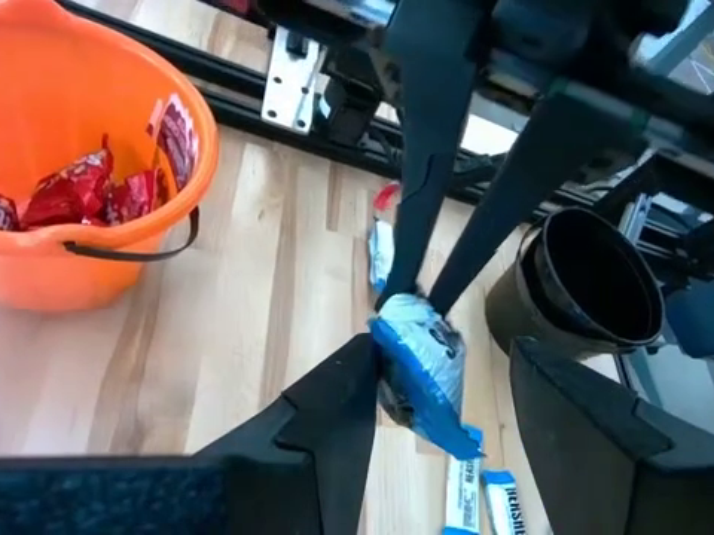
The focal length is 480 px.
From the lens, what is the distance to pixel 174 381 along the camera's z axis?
347 mm

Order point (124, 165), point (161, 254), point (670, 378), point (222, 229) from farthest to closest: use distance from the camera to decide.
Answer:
1. point (670, 378)
2. point (222, 229)
3. point (124, 165)
4. point (161, 254)

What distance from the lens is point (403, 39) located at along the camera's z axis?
0.123m

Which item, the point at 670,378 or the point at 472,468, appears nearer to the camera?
the point at 472,468

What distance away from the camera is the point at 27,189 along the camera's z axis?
0.364m

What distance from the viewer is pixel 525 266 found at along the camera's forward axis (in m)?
0.434

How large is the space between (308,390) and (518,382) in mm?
45

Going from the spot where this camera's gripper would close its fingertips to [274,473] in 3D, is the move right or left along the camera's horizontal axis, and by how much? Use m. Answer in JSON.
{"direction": "left", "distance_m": 0.028}

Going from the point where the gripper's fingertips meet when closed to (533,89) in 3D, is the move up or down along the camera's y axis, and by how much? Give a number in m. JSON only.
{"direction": "up", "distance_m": 0.071}

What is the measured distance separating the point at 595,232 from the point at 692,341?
99.2cm

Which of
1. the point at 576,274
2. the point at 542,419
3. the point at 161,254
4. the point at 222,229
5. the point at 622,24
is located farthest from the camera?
the point at 576,274

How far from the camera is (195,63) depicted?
0.496m

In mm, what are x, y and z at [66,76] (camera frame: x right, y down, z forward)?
(-184, -122, 324)

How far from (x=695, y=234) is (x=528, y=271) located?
18.00 inches

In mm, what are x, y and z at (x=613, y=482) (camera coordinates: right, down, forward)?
(34, 29, 61)

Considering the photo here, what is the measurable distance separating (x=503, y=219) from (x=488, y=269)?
41.5 centimetres

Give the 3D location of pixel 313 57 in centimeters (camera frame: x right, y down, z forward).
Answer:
(-4.8, -23.8, 55.2)

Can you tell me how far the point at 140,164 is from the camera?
0.357 metres

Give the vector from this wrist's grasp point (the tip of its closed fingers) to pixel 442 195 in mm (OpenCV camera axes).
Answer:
(4, -41, 28)

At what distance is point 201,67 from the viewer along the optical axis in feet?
1.635

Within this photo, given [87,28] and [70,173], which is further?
[70,173]

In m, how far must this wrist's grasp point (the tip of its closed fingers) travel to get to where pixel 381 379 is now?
0.016

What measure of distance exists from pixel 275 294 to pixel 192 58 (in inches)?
10.34

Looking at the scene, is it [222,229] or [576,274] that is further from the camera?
[576,274]

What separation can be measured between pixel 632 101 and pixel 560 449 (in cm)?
9.7

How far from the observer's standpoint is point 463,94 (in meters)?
0.121

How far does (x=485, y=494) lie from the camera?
15.33 inches
